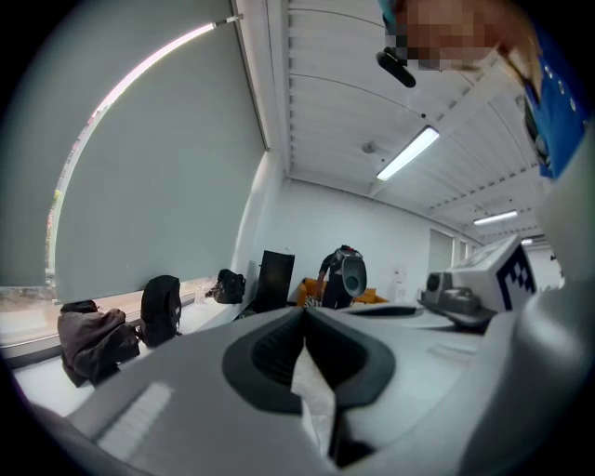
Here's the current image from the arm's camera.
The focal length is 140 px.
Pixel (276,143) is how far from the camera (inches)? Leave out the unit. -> 73.8
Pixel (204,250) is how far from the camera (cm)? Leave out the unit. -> 112.4
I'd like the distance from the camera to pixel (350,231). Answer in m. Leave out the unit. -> 3.002
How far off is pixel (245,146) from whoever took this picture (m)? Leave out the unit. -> 1.360
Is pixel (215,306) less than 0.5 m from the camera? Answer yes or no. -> no
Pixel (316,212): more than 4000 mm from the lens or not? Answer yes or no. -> no
